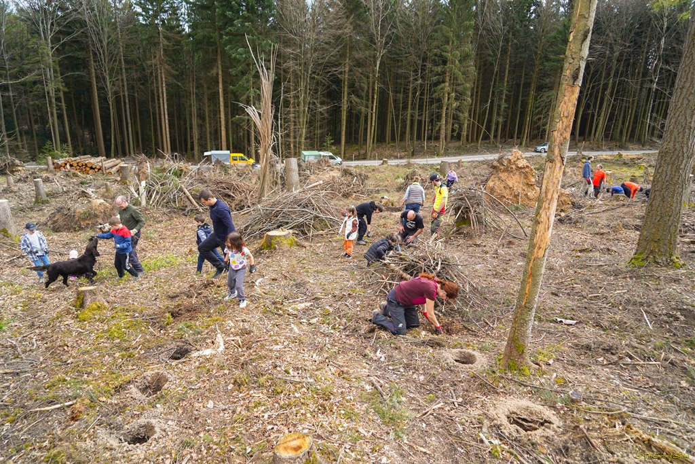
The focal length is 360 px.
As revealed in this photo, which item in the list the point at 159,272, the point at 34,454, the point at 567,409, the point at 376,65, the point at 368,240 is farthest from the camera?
the point at 376,65

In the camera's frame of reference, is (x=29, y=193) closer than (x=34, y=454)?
No

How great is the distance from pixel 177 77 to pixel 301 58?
14413 mm

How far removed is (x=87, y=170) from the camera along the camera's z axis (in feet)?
60.3

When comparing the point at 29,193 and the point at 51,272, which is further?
the point at 29,193

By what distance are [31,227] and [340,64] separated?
24328 millimetres

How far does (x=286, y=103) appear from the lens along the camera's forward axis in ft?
83.1

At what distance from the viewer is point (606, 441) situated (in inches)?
122

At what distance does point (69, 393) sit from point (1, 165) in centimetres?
1921

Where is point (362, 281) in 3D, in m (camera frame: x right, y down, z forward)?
(0.26, 0.89, 6.42)

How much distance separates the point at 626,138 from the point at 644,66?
20.0ft

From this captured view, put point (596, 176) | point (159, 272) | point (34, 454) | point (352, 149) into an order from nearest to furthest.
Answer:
1. point (34, 454)
2. point (159, 272)
3. point (596, 176)
4. point (352, 149)

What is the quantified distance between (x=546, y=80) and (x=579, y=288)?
28449 millimetres

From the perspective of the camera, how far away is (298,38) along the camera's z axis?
68.9ft

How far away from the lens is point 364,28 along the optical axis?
952 inches

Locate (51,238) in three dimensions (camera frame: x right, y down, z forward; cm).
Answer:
(-786, 16, 948)

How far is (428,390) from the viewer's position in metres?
3.88

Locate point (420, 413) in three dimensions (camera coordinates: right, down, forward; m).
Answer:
(0.72, 1.80, 3.54)

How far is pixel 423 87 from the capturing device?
30016 mm

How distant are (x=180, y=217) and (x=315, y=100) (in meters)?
17.8

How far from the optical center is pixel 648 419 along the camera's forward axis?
3.32 metres

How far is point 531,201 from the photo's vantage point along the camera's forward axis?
12367 mm

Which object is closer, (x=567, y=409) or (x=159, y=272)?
(x=567, y=409)
